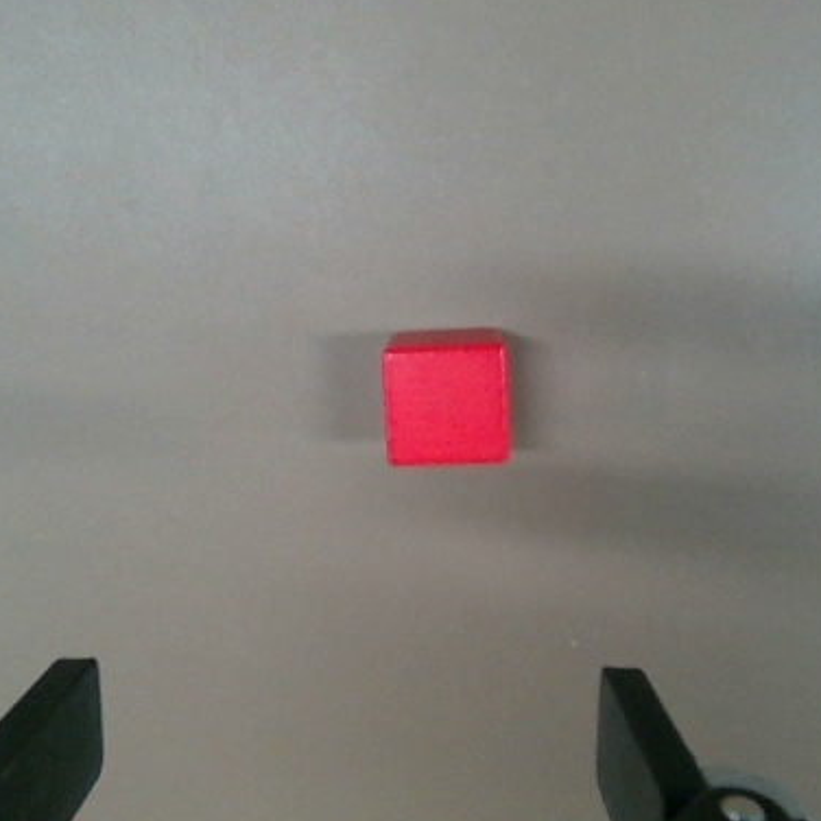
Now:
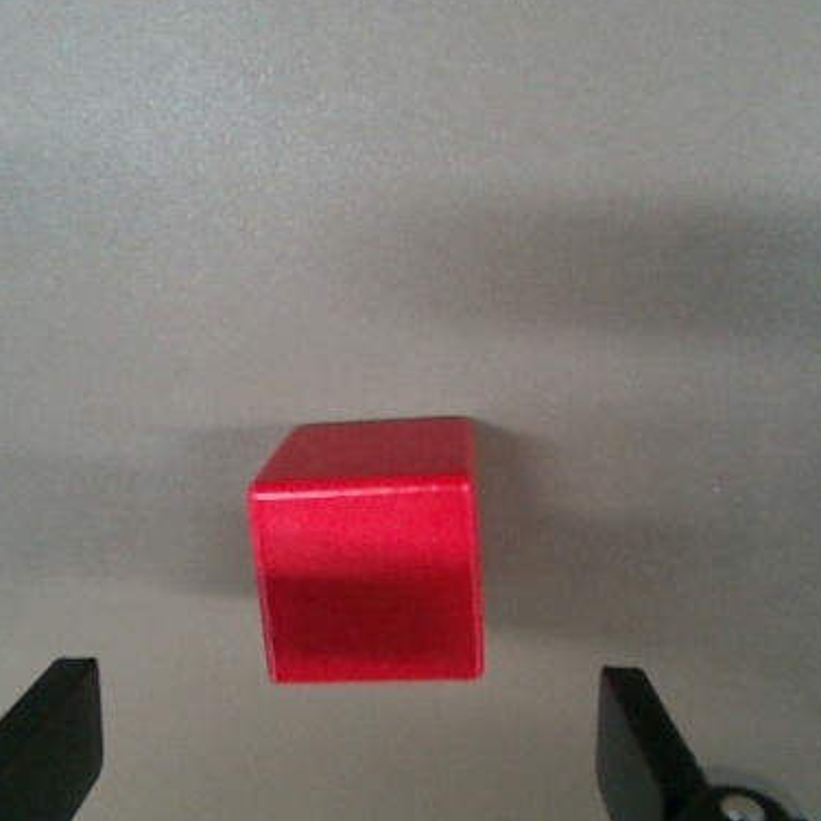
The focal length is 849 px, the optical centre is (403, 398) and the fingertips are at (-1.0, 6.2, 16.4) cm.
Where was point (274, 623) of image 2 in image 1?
[392, 427]
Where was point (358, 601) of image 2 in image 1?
[441, 414]
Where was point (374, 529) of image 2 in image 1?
[451, 372]
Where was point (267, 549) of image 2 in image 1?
[391, 383]
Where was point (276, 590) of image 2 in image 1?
[395, 407]
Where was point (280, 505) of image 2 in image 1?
[400, 359]
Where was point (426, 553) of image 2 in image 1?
[480, 386]
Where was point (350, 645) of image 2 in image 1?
[435, 440]
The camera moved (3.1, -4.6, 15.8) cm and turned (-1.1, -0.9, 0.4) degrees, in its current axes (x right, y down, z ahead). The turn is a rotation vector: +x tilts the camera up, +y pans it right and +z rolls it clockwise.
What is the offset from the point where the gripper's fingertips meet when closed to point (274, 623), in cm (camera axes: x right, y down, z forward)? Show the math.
Match in image 1: (392, 427)
Lens distortion: small
With the camera's turn undone = (392, 427) rotated by (1.1, 0.9, -0.4) degrees = (405, 411)
Disparity in y = 411 − 623 = -212 px
Pixels from centre = 411 − 398 = 13 px
Depth = (focal length × move down − pixels from centre × move ahead) / disparity = (849 × (-4.6) − 13 × 15.8) / (-212) = (-3905.4 − 205.4) / (-212) = -4110.8 / (-212) = 19.4 cm
Right of the camera = (x − centre x) × depth / focal length = (274 − 403) × 19.4 / 849 = -2.9 cm
Down from the camera = (y − centre y) × depth / focal length = (623 − 398) × 19.4 / 849 = 5.1 cm
From the fingertips = (right, down, depth) − fingertips = (-2.9, 5.1, 19.4) − (-1.0, 6.2, 16.4) = (-1.9, -1.1, 3.0) cm
Would closing now pinch that exact spot? no
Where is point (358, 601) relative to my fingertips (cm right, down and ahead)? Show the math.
Match in image 1: (441, 414)
Lens distortion: small
With the camera's turn undone = (441, 414) rotated by (1.1, 0.9, -0.4) degrees = (454, 397)
Disparity in y = 397 − 601 = -204 px
Pixels from centre = 397 − 398 = -1 px
Depth = (focal length × move down − pixels from centre × move ahead) / disparity = (849 × (-4.6) − (-1) × 15.8) / (-204) = (-3905.4 − (-15.8)) / (-204) = -3889.6 / (-204) = 19.1 cm
Right of the camera = (x − centre x) × depth / focal length = (358 − 403) × 19.1 / 849 = -1.0 cm
Down from the camera = (y − centre y) × depth / focal length = (601 − 398) × 19.1 / 849 = 4.6 cm
From the fingertips = (right, down, depth) − fingertips = (-1.0, 4.6, 19.1) − (-1.0, 6.2, 16.4) = (0.0, -1.6, 2.7) cm
Would closing now pinch that exact spot? no
